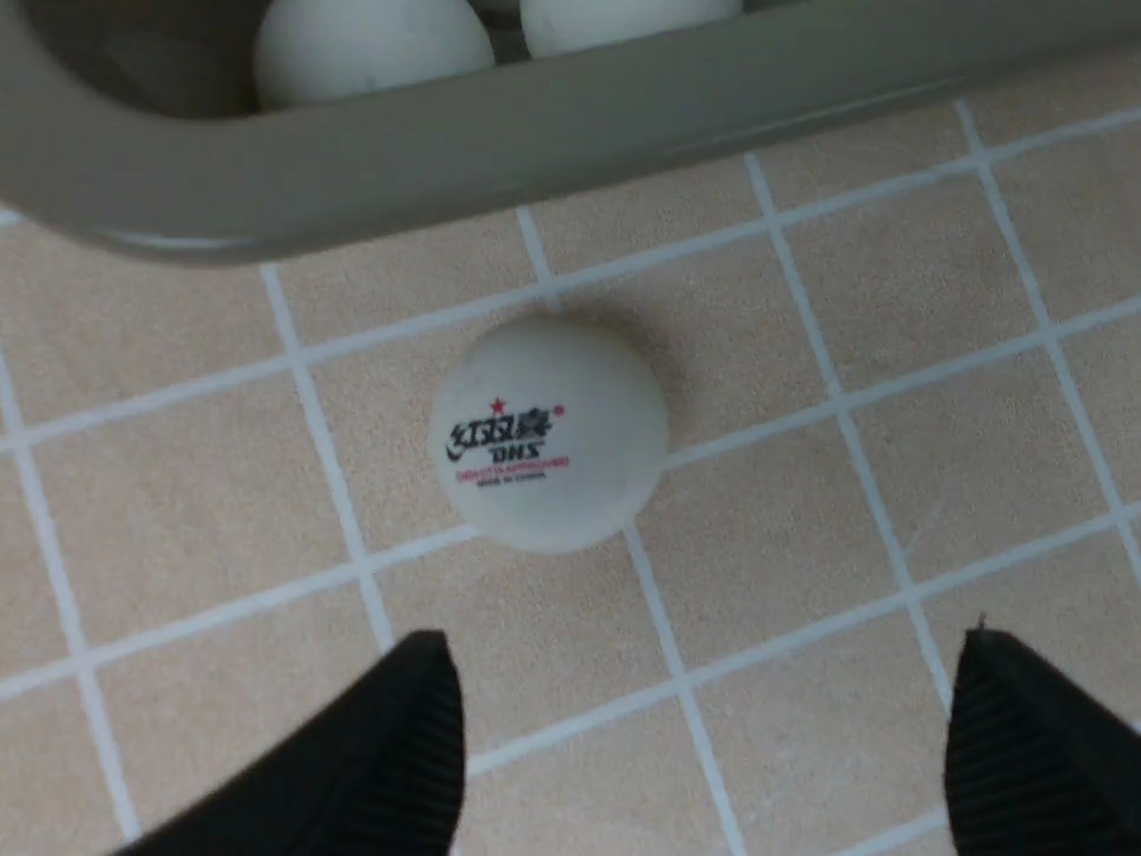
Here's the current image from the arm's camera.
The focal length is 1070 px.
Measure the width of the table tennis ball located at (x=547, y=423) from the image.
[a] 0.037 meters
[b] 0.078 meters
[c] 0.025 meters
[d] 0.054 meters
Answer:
a
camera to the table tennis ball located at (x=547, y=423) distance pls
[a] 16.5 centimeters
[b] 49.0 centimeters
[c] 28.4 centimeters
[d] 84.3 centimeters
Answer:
a
